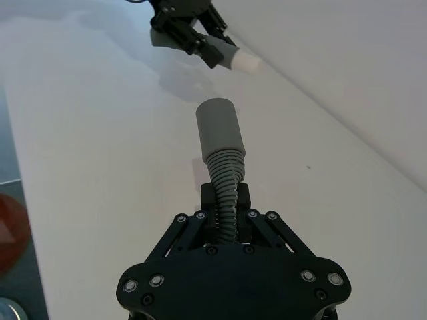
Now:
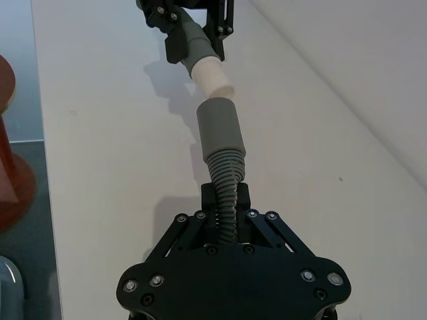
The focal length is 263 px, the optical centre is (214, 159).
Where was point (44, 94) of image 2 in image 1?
[17, 133]
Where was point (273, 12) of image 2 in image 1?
[232, 21]
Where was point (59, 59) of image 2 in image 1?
[28, 98]
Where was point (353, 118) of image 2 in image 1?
[316, 109]
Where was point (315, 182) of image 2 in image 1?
[283, 174]
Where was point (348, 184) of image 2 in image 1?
[316, 171]
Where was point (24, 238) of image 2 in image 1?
[25, 276]
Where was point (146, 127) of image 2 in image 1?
[117, 149]
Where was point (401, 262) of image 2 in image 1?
[371, 235]
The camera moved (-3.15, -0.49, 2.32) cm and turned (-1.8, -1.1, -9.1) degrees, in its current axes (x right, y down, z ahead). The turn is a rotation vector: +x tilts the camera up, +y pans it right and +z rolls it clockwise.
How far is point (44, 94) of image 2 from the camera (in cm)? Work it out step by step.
In image 1: (17, 133)
Lens distortion: small
With the camera's turn undone = (17, 133) rotated by (1.8, 1.1, 9.1) degrees = (31, 95)
Disparity in x = 31 - 44 = -13 px
Pixels from centre = 31 - 214 = -183 px
Depth = (focal length * move right - pixels from centre * move ahead) / disparity = (263 * (-3.15) - (-183) * 2.32) / (-13) = (-828.45 - (-424.56)) / (-13) = -403.89 / (-13) = 31.1 cm
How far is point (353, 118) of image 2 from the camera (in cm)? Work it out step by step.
In image 1: (316, 109)
Lens distortion: small
With the camera's turn undone = (316, 109) rotated by (1.8, 1.1, 9.1) degrees = (330, 117)
Disparity in x = 330 - 353 = -23 px
Pixels from centre = 330 - 214 = 116 px
Depth = (focal length * move right - pixels from centre * move ahead) / disparity = (263 * (-3.15) - 116 * 2.32) / (-23) = (-828.45 - 269.12) / (-23) = -1097.57 / (-23) = 47.7 cm
